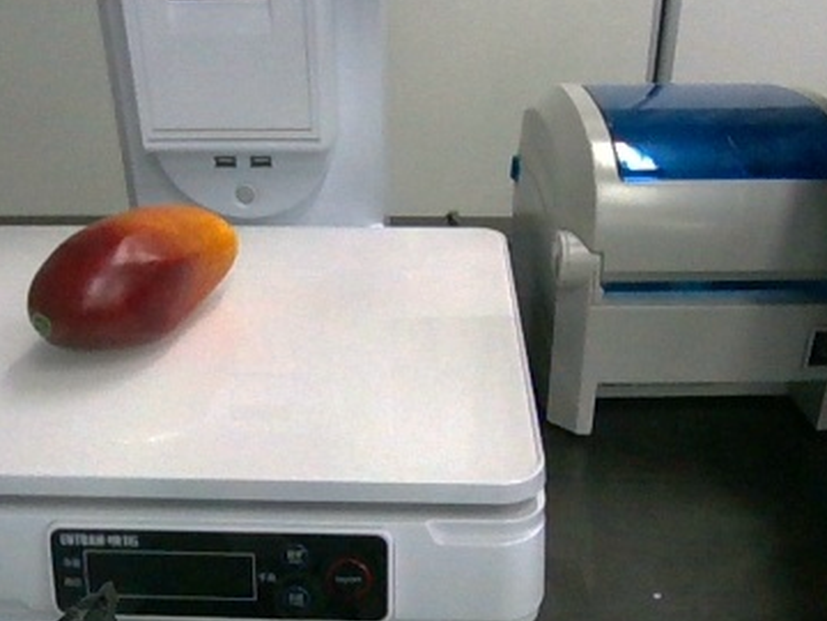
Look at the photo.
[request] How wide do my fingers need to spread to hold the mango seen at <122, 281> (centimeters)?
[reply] About 6.2 centimeters, judging by the image.
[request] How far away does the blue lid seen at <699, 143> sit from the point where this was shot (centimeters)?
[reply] It's roughly 48.5 centimeters from the lens.
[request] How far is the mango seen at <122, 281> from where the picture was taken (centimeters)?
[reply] It's 41.5 centimeters away.
